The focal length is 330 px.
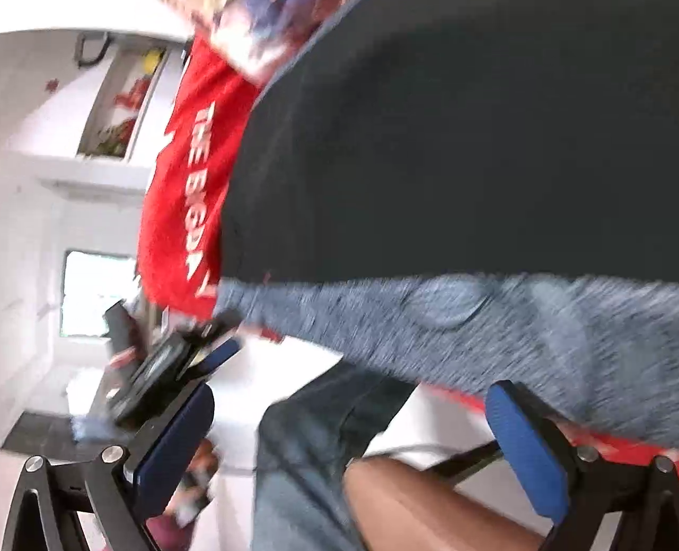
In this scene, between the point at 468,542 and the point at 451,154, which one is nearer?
the point at 451,154

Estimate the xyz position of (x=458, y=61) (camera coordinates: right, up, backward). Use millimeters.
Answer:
(53, 99, -119)

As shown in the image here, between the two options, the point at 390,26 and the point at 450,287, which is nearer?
the point at 450,287

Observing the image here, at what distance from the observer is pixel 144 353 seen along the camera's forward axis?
0.840 ft

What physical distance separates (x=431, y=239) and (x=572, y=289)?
0.217 ft

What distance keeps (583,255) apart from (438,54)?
120 mm

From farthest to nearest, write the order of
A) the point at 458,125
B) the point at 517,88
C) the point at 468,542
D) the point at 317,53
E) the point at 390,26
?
the point at 317,53
the point at 390,26
the point at 468,542
the point at 458,125
the point at 517,88

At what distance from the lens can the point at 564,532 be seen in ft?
0.124

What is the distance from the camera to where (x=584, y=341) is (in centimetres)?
7.9

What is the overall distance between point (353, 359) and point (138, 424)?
7.89 inches

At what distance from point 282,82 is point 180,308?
1.307ft

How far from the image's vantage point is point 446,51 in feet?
0.414

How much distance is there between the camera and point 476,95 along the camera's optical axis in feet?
0.361

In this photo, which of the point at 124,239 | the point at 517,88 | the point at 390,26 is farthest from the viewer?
the point at 124,239

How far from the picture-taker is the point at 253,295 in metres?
0.332

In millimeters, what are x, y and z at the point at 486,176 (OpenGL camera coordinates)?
(55, 38, -110)

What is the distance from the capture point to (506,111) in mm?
98

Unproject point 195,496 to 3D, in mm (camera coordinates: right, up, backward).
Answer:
(-134, -201, -228)

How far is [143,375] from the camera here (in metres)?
0.232

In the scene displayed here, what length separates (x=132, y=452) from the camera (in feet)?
0.208

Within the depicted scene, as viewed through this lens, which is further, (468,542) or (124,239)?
(124,239)

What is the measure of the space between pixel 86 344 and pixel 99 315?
40.3 centimetres

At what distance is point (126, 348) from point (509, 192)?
31.1cm
